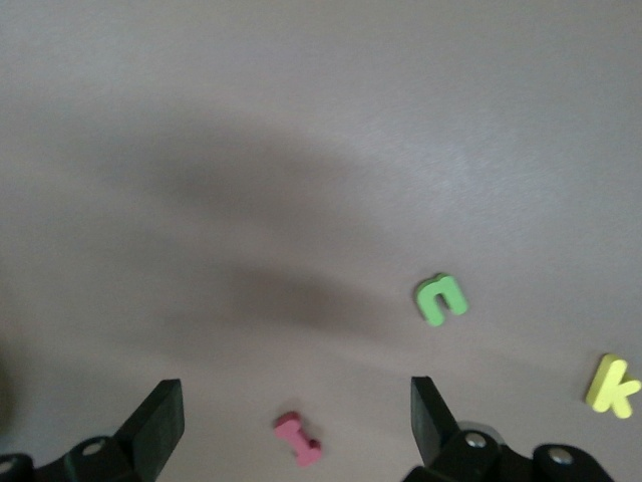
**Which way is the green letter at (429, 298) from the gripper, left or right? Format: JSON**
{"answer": "right"}

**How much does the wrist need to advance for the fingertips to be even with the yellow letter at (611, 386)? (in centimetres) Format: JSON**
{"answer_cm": 5.1}

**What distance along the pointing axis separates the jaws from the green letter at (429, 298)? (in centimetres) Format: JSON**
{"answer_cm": 5.4}

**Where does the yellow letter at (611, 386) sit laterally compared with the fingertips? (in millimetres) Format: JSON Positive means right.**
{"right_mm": 175}

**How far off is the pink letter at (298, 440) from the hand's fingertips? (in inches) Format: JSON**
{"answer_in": 3.6}

